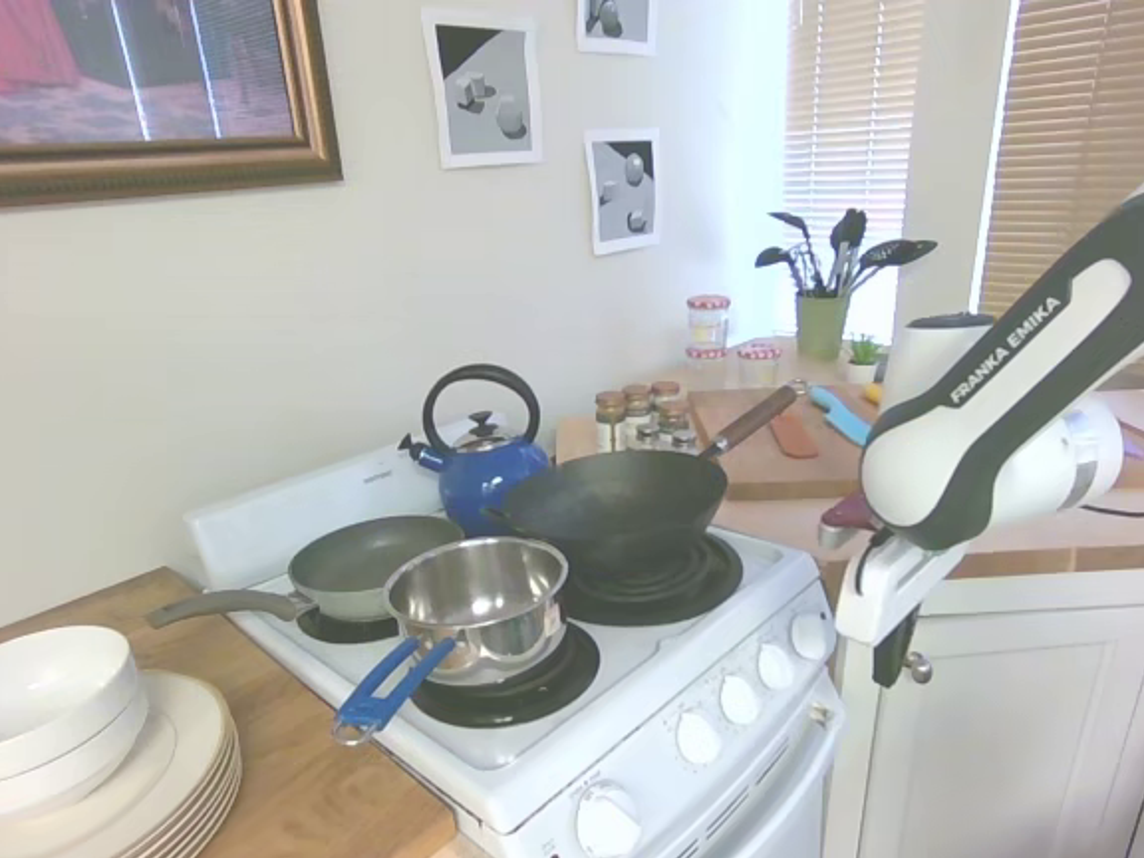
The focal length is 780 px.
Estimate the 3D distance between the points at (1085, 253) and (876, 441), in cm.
16.4
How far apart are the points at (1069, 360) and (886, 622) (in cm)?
28.9
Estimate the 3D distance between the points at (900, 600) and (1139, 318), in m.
0.32
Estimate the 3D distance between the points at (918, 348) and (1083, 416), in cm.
11.9
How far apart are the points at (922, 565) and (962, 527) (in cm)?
19.6
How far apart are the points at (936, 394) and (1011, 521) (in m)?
0.11
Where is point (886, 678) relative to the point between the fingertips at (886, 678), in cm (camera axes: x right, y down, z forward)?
-0.5, -0.3, -1.0
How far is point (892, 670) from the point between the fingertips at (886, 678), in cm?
2.4
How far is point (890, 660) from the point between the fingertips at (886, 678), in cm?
3.4
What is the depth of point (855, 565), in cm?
62.7
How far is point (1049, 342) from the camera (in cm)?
42.4
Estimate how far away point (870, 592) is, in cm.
61.8
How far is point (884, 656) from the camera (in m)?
0.72
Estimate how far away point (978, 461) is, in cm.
46.9
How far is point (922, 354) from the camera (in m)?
0.59
